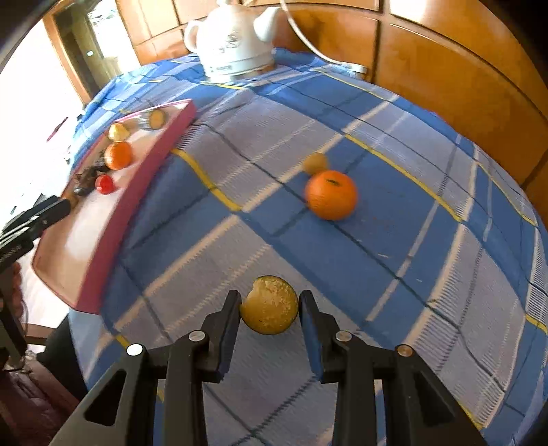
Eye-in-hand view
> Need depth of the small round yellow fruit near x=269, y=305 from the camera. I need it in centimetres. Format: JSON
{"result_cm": 10.8}
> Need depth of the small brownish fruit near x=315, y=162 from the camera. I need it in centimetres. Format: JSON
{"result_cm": 17.7}
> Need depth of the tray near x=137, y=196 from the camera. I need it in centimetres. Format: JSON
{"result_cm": 18.7}
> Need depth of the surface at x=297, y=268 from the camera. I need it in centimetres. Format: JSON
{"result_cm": 15.5}
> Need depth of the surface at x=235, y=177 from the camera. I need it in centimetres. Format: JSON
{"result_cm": 19.8}
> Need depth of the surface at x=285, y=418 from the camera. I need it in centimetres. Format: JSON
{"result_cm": 10.4}
